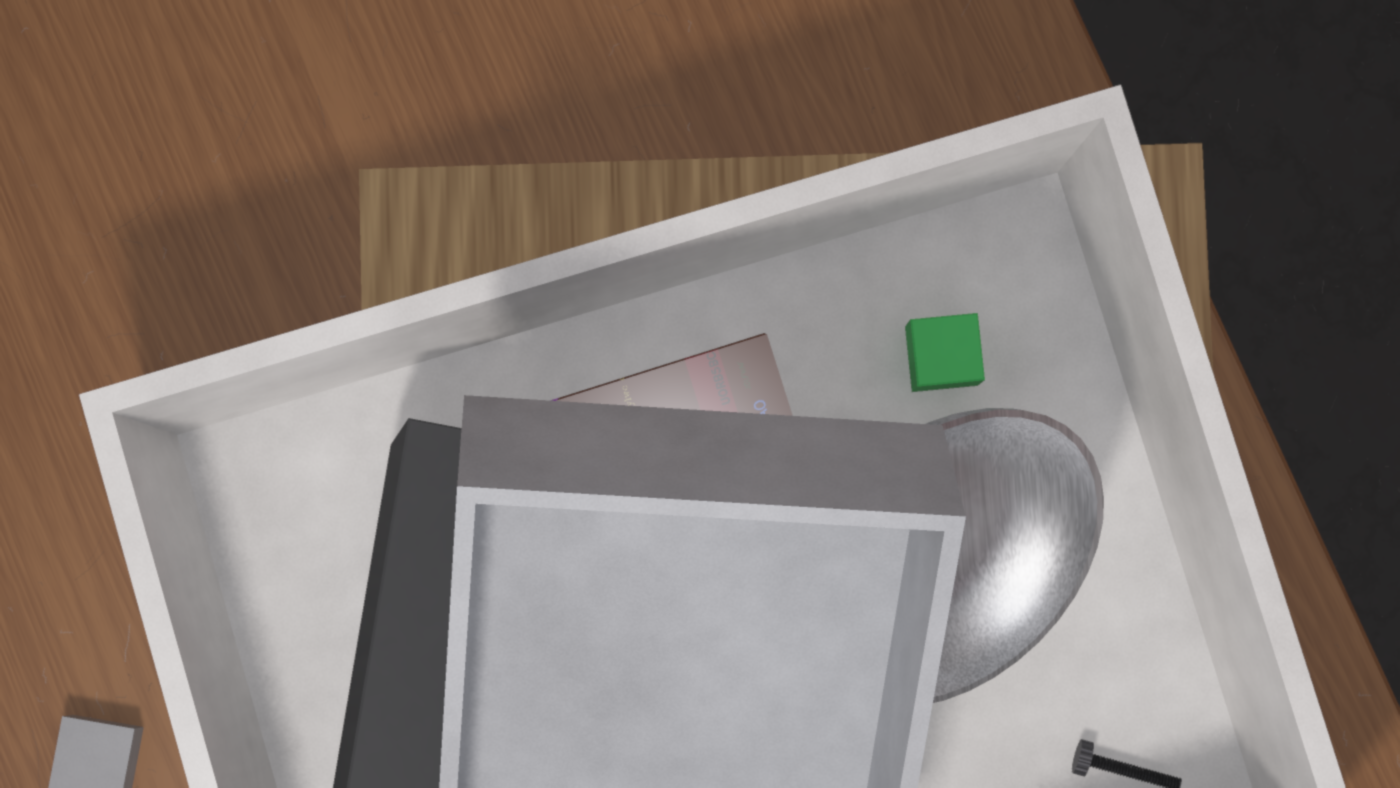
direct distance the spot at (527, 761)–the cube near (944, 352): 24 cm
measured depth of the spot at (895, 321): 104 cm
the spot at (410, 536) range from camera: 95 cm
